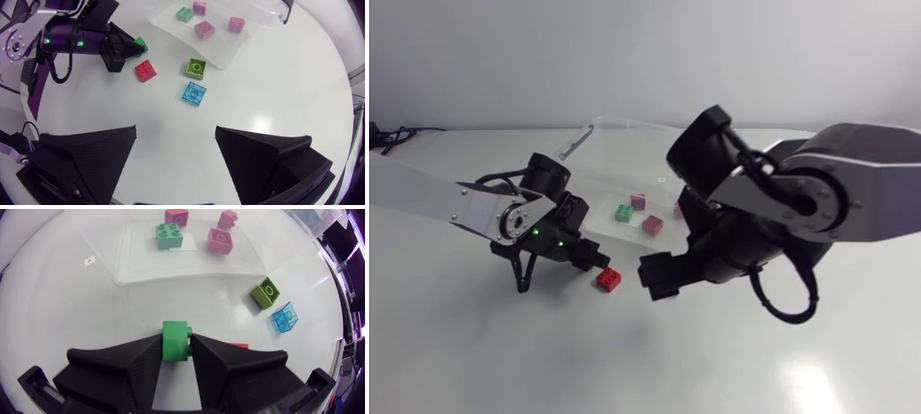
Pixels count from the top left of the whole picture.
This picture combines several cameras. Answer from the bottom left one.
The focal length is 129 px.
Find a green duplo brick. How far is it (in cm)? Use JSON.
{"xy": [174, 337], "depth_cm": 10.1}
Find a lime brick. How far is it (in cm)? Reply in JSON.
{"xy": [266, 292], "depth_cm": 13.6}
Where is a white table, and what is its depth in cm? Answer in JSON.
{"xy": [68, 311], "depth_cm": 12.2}
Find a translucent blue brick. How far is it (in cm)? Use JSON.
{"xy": [285, 316], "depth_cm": 12.6}
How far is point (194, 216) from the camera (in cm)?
8.0
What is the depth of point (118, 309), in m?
0.132
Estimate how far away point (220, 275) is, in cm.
16.1
